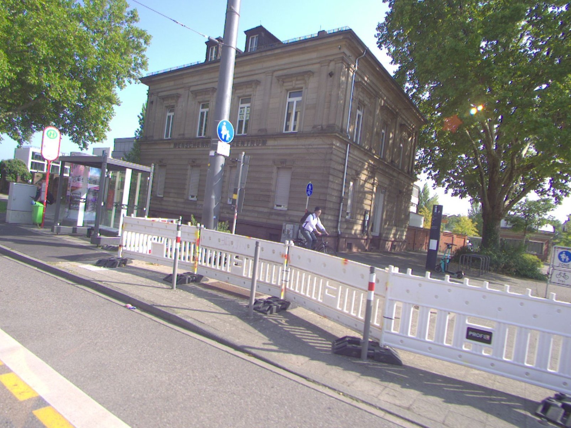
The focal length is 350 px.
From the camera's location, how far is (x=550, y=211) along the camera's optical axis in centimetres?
3196

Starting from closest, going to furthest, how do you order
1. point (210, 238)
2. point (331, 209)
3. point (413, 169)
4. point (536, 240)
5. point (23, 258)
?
point (210, 238)
point (23, 258)
point (331, 209)
point (413, 169)
point (536, 240)

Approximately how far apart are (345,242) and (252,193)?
5.56 meters

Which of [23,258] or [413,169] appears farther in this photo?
[413,169]

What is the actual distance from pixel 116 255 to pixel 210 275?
12.2 ft

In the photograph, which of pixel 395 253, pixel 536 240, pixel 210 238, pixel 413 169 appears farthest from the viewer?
pixel 536 240

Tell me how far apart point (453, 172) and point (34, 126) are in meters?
36.0

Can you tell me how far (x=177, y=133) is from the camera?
77.4 feet

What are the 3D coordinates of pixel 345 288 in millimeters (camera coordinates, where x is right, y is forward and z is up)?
(876, 5055, -1033)

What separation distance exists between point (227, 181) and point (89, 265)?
13.0 m

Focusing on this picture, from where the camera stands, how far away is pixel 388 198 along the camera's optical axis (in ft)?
74.6

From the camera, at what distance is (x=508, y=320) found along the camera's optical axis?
152 inches

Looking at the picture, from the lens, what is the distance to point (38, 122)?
90.7 feet

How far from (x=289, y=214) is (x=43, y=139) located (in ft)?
34.2

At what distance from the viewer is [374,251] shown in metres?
21.1

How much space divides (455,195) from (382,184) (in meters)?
13.6

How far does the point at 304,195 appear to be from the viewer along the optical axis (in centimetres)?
1717

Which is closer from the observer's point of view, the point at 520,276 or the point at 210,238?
the point at 210,238

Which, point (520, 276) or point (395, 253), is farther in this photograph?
point (395, 253)

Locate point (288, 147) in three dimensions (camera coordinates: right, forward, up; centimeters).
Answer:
(16, 1795, 324)

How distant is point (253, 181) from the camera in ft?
62.7

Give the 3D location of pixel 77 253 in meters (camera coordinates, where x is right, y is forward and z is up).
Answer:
(-5.33, 9.04, -0.98)

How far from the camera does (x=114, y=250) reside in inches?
380
